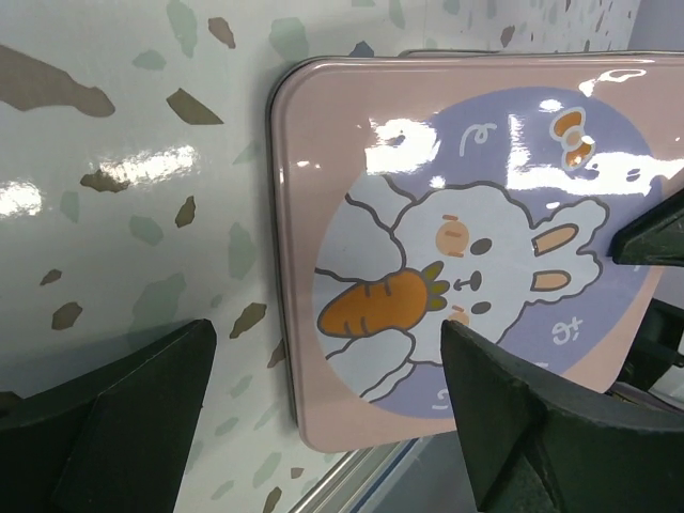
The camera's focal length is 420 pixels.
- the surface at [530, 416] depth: 78 mm
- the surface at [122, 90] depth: 106 mm
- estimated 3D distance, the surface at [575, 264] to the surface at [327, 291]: 114 mm
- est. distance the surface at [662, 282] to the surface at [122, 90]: 777 mm
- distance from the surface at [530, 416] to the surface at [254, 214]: 111 mm
